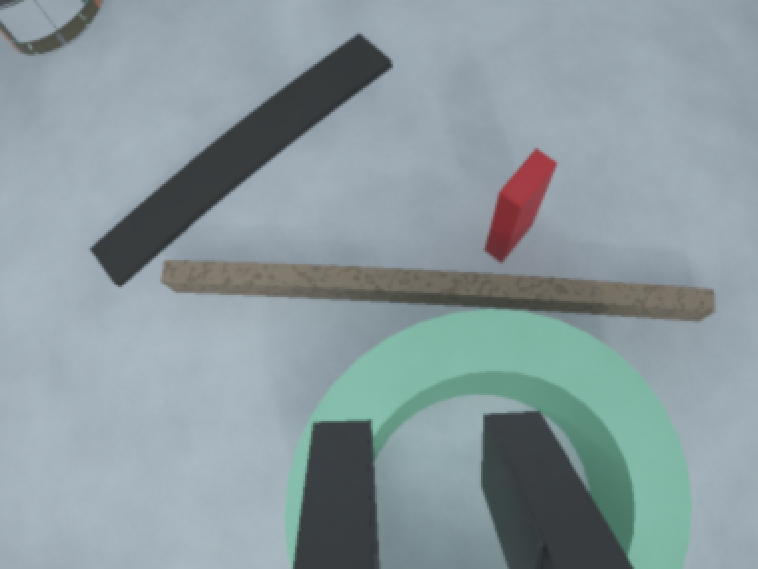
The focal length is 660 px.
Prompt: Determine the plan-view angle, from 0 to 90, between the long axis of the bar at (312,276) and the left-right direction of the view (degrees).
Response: 4

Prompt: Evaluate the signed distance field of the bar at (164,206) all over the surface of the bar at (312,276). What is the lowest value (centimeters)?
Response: 1.1

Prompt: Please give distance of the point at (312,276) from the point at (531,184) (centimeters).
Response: 7.8

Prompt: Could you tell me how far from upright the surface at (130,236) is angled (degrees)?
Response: 90

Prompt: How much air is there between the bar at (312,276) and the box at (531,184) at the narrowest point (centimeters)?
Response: 0.8

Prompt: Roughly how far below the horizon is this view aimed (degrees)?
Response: 73

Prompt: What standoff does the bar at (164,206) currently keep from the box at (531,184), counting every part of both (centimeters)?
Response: 7.7

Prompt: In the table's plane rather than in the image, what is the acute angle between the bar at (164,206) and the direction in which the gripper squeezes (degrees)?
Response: 38

